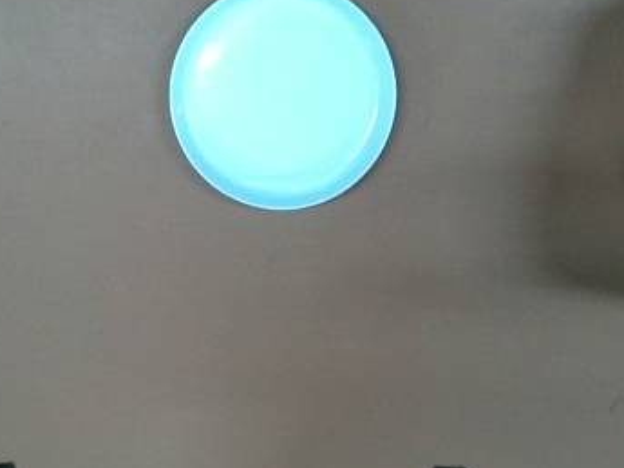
What distance is pixel (304, 140) from the camera at, in mm?
=> In camera coordinates, pixel (304, 140) has a depth of 593 millimeters.
Are the camera and pixel (308, 58) separated by more than 300 millimeters?
=> yes
Would pixel (359, 299) be more than 1000 millimeters from the camera in this shot?
=> no
Need depth of pixel (465, 219) from the camera. [mm]
=> The distance between the lens and pixel (465, 219) is 618 millimeters.
How far is pixel (308, 58) located from pixel (304, 140), in mm?
=> Between pixel (308, 58) and pixel (304, 140), the distance is 67 millimeters.
Is pixel (42, 255) more distant from the camera than 1000 millimeters?
=> no
Is it more than 1000 millimeters from the camera to pixel (360, 264)?
=> no
